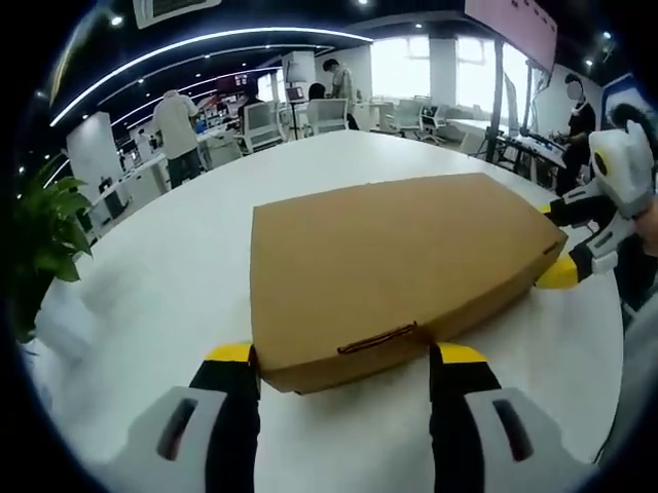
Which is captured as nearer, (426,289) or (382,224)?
(426,289)

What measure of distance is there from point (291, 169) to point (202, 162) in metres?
2.367

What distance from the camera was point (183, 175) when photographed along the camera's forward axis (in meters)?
1.845

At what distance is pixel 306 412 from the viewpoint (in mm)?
134

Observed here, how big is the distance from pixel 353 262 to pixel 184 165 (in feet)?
8.433

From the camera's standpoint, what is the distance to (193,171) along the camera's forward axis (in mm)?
1899

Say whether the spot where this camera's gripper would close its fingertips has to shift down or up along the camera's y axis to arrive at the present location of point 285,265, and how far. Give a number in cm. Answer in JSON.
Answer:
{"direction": "up", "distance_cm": 4.1}

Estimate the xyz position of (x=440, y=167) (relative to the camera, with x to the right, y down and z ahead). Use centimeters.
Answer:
(26.5, -22.0, 50.4)

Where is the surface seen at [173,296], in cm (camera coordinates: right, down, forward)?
(-23.0, 6.3, 22.8)

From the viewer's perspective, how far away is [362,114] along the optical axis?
3.479 m

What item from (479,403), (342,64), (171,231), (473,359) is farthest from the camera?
(342,64)

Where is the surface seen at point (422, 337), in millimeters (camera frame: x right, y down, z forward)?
(45, 48, 107)

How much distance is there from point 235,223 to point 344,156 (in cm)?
38.0

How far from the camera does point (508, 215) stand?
154 mm

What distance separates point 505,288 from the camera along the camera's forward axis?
0.116 m

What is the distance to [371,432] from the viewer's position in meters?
0.118

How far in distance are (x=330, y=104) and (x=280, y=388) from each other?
2.891m

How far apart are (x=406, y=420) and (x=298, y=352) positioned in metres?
0.114

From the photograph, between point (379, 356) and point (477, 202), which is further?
point (477, 202)

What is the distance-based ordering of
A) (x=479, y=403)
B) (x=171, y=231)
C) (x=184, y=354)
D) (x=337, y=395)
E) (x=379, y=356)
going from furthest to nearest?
(x=171, y=231), (x=184, y=354), (x=337, y=395), (x=379, y=356), (x=479, y=403)

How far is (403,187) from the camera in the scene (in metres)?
0.188

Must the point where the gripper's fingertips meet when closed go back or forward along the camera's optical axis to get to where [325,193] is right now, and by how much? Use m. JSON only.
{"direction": "forward", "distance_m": 0.062}

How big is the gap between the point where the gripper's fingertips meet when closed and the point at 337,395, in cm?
6.9

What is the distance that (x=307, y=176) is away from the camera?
0.485 metres

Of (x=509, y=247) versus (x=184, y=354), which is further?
(x=184, y=354)

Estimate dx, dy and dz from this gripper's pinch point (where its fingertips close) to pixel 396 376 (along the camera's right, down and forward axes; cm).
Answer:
(4.8, 5.4, 2.9)

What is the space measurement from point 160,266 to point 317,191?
329 mm
